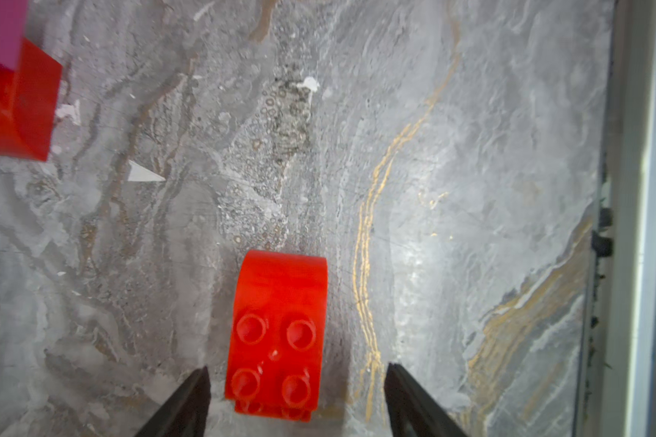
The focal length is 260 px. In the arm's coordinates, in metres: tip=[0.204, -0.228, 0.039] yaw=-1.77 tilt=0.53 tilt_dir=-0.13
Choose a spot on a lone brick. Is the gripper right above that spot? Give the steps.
Lone brick: at (278, 334)
Where the gripper would land: (298, 377)
Offset right in the image ≈ -0.007 m
Offset up in the image ≈ 0.018 m
Image right, in the arm's axes = (cos(yaw), sin(yaw)) = (cos(-1.77), sin(-1.77)) = (-0.198, -0.980)
Image up, in the arm's axes = (-sin(yaw), cos(yaw)) = (0.980, -0.198)
Move = offset right · image right + offset up · image up = -0.007 · (-0.198, -0.980) + 0.018 · (0.980, -0.198) = (0.019, 0.003) m
Goal = tip + move = (0.204, -0.228) + (0.019, 0.003) = (0.223, -0.225) m
Distance to move = √(0.019² + 0.003²) = 0.019 m
Lined up (within 0.02 m)? 0.019 < 0.02, so yes
